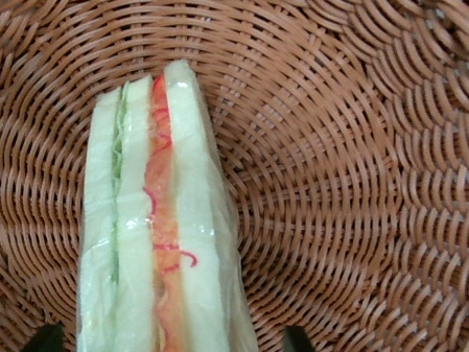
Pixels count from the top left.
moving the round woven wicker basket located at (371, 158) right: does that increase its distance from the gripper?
Yep
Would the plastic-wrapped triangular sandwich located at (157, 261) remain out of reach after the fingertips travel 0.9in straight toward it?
Yep
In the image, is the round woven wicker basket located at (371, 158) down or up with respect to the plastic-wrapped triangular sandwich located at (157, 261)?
Up
